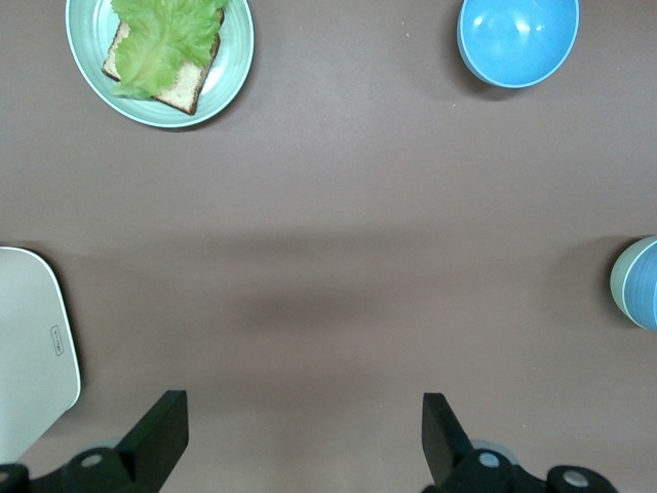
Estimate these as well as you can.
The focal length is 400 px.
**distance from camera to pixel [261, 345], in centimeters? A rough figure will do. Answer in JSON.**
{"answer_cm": 55}

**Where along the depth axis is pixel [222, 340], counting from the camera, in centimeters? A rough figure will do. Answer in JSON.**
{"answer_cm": 55}

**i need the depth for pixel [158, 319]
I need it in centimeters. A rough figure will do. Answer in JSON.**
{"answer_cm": 54}

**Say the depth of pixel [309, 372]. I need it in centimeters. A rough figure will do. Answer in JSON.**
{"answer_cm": 57}

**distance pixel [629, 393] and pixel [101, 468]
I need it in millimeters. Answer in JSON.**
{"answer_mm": 754}

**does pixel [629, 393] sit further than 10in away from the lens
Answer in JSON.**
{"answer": true}

